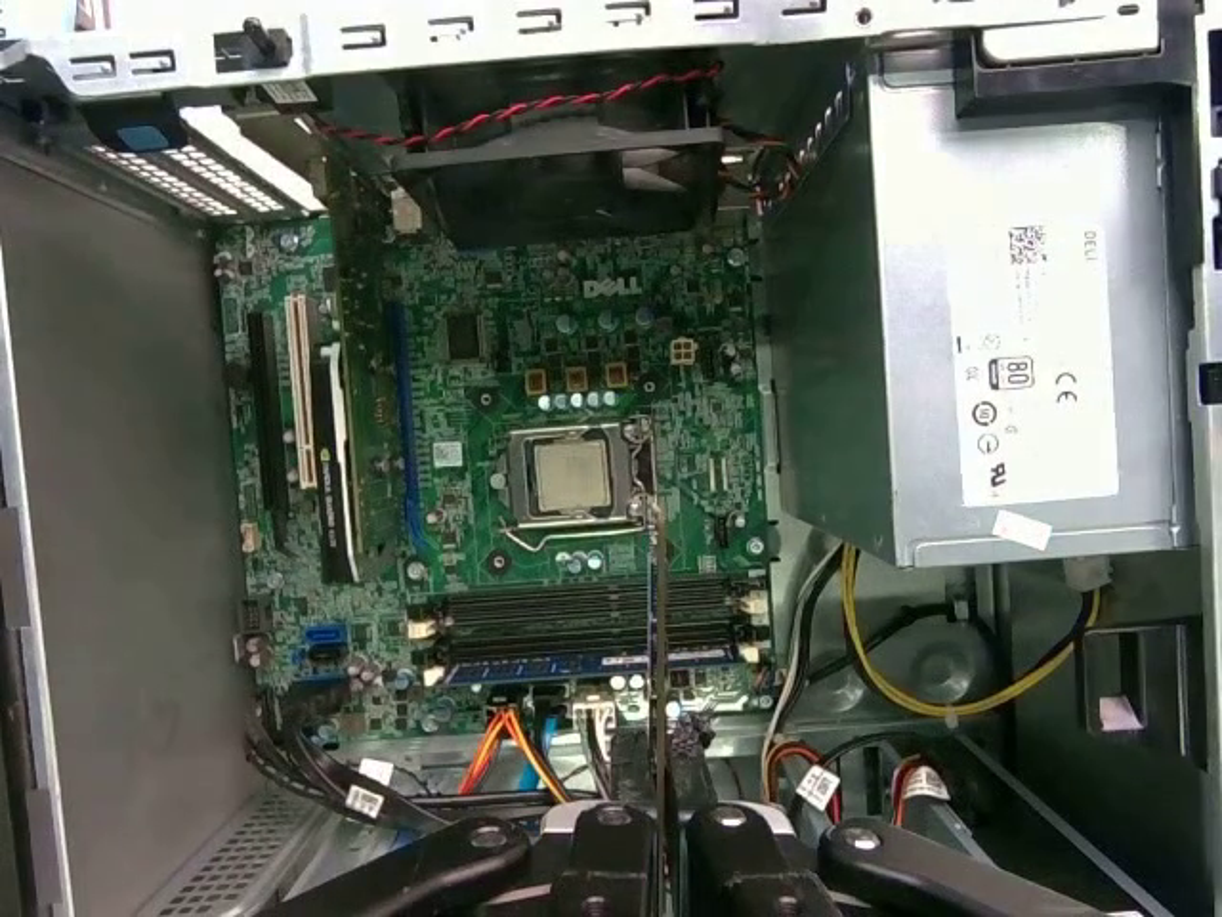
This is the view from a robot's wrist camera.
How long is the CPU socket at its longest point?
about 66 millimeters

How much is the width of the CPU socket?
about 44 millimeters

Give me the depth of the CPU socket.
about 342 millimeters

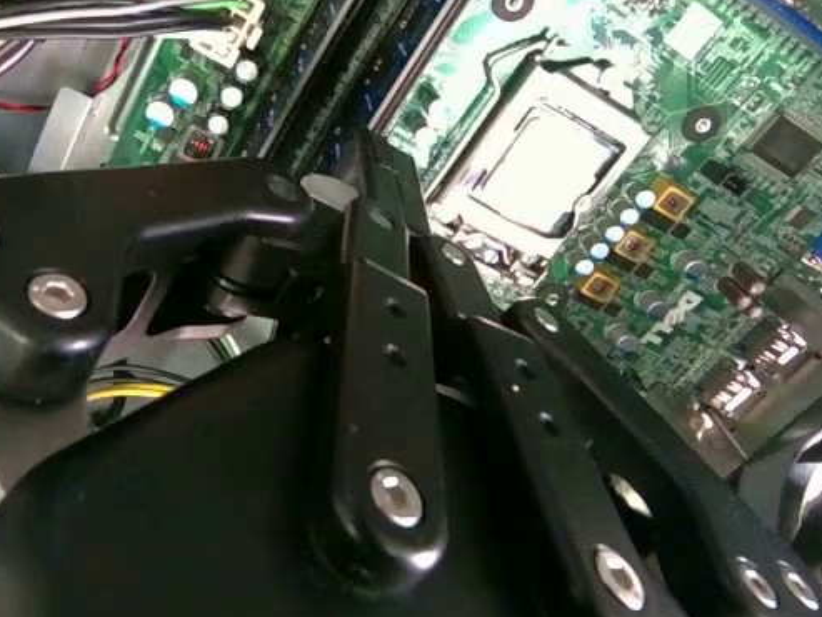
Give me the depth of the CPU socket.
about 201 millimeters

